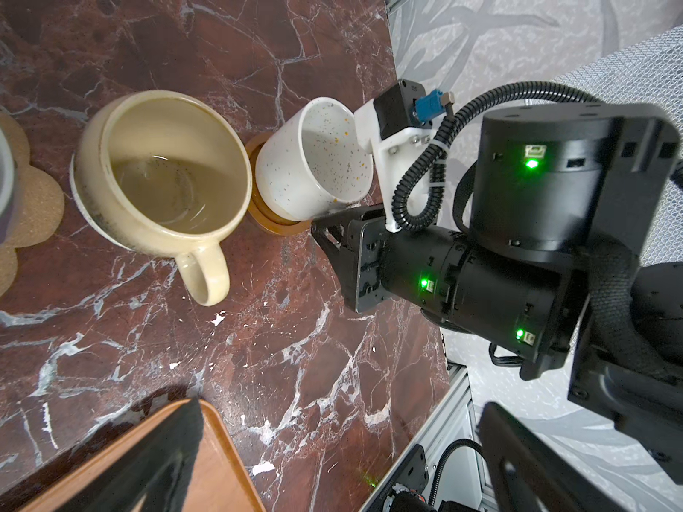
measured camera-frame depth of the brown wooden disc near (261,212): 31 centimeters.
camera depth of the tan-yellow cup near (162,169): 24 centimeters.
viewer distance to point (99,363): 22 centimeters.
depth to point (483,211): 15 centimeters.
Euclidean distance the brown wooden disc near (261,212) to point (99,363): 18 centimeters.
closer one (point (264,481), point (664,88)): Point (264,481).
